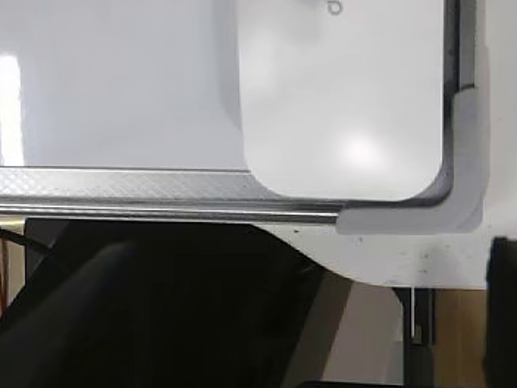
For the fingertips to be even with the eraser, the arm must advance 10.6 cm.
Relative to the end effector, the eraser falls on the right.
